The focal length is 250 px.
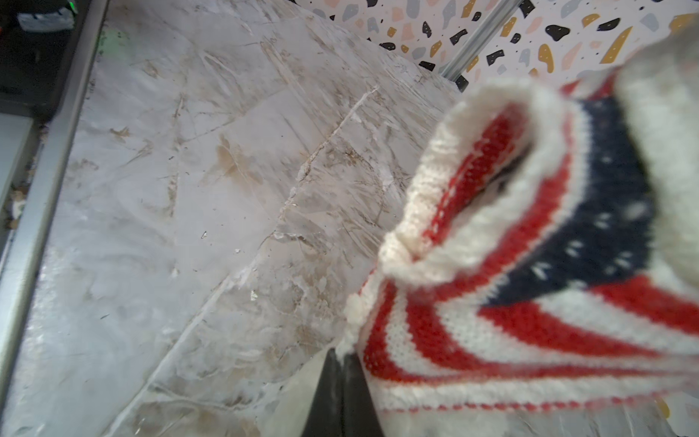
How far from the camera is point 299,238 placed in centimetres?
22.5

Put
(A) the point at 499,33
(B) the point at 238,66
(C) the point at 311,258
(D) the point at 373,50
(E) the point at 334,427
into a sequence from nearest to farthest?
(E) the point at 334,427 → (C) the point at 311,258 → (B) the point at 238,66 → (D) the point at 373,50 → (A) the point at 499,33

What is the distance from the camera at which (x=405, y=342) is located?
8.0 cm

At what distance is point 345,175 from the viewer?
0.971 feet

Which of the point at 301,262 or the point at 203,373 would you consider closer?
the point at 203,373

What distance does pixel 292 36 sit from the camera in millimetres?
390

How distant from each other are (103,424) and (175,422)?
0.031 metres

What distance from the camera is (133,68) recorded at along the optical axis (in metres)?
0.222

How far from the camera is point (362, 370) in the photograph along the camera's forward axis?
0.082 m

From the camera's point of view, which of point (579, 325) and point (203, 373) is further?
point (203, 373)

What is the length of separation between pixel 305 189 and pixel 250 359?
5.79 inches

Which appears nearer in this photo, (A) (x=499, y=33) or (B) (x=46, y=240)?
(B) (x=46, y=240)

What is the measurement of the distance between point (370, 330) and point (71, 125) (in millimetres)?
244

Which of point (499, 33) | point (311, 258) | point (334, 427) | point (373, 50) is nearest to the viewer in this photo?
point (334, 427)

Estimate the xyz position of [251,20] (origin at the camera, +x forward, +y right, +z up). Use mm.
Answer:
(355, -140, 264)

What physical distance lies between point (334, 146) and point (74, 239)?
0.240m

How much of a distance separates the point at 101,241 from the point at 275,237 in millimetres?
110

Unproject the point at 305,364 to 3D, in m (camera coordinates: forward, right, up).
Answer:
(0.178, -0.031, -0.096)

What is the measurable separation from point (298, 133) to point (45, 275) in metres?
0.224

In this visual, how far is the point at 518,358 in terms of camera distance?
70 millimetres

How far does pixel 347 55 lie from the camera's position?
0.457 m

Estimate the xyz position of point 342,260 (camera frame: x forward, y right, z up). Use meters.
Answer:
(0.238, -0.007, -0.037)

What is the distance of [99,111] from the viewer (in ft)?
0.621
